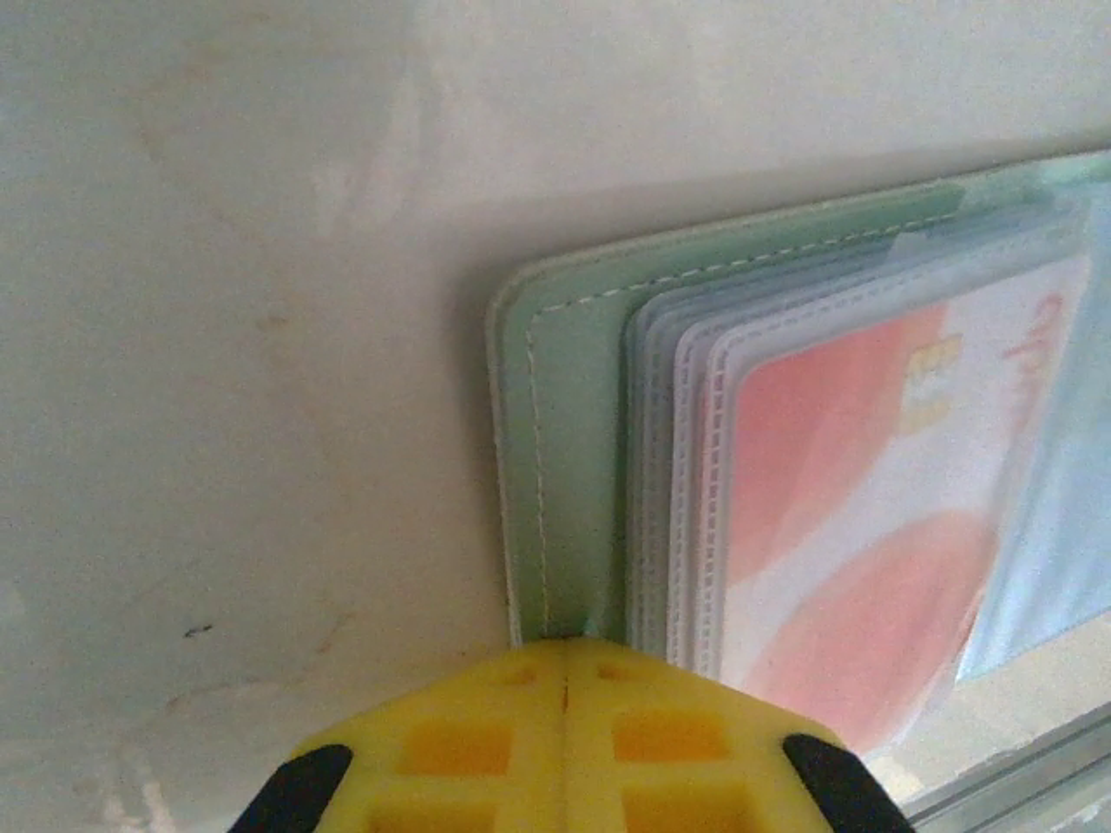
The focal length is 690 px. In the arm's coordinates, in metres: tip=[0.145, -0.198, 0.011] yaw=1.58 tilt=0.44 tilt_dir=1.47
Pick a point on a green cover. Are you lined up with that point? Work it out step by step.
Green cover: pixel (558, 321)
Where the gripper would land: (566, 666)
Offset right in the image ≈ -0.002 m
Offset up in the image ≈ 0.052 m
Image right, in the arm's axes = (cos(yaw), sin(yaw)) = (cos(1.58), sin(1.58)) = (-0.009, 1.000)
Image up, in the arm's axes = (-sin(yaw), cos(yaw)) = (-1.000, -0.009)
Move = offset right * image right + offset up * image up = -0.002 * (-0.009, 1.000) + 0.052 * (-1.000, -0.009) = (-0.052, -0.002) m
Target = tip + move = (0.145, -0.198) + (-0.052, -0.002) = (0.093, -0.200) m
Length of the move = sqrt((-0.052)^2 + (-0.002)^2) = 0.052 m
Lined up (within 0.02 m)? 0.052 >= 0.02, so no
